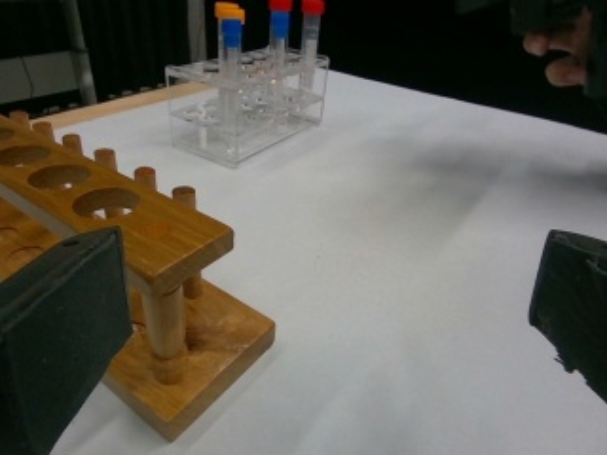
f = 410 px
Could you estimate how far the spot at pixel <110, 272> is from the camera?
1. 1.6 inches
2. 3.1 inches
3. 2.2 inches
2
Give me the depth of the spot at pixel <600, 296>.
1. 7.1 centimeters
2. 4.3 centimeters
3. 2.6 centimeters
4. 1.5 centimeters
1
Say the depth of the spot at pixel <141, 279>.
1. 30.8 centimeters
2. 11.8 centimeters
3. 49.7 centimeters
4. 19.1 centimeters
2
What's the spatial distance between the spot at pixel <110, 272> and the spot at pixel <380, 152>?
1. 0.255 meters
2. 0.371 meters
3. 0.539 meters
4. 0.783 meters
2
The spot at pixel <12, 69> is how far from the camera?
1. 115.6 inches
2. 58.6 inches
2
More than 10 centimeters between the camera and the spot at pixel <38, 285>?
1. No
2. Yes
1
